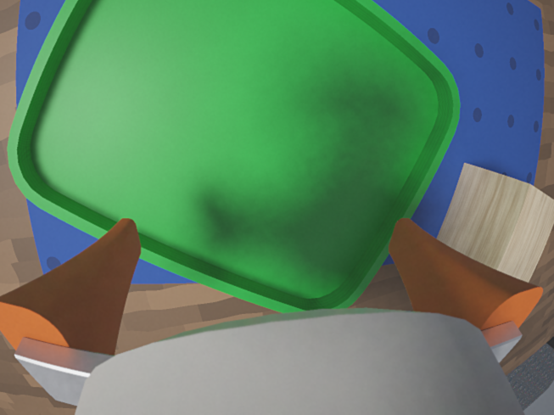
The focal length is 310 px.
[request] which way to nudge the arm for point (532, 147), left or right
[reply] right
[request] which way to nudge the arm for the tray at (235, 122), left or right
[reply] left
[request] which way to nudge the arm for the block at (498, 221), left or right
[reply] right
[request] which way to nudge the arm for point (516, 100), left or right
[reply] right
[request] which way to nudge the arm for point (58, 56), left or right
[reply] left
